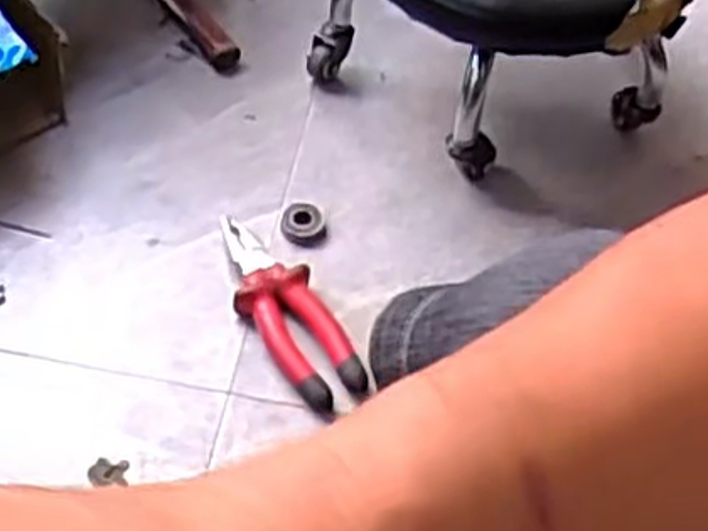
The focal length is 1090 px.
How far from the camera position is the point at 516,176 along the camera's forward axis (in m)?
1.03

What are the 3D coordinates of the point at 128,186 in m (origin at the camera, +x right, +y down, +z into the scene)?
(-0.206, -0.073, 0.995)

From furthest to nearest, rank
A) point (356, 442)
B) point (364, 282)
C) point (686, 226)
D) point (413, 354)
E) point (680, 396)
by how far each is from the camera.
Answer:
point (364, 282) → point (413, 354) → point (686, 226) → point (680, 396) → point (356, 442)

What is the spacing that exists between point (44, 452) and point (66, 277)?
16.5 cm

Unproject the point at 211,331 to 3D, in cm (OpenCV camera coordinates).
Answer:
(-11.7, 5.2, 90.1)

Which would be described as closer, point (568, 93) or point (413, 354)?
point (413, 354)

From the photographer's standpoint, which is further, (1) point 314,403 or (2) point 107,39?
(2) point 107,39

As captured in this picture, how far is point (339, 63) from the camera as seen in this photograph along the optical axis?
109.5 centimetres

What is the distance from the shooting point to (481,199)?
1017mm

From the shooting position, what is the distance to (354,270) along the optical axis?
95.4cm

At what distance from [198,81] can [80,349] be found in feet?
1.10

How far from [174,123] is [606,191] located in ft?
1.38

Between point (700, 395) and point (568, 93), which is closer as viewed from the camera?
point (700, 395)

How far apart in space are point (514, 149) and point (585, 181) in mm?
74

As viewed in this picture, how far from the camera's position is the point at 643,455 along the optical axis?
0.879 feet

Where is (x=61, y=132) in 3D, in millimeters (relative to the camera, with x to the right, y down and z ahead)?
(-280, -128, 1033)

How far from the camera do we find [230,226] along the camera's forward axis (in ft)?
3.10

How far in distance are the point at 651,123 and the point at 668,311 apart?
837 mm

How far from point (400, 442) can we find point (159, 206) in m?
0.77

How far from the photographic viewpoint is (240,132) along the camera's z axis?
3.443 feet

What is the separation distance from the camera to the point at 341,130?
1.05 meters

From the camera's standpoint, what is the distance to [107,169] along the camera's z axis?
1004mm

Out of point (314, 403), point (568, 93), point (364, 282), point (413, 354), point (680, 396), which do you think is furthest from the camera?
point (568, 93)
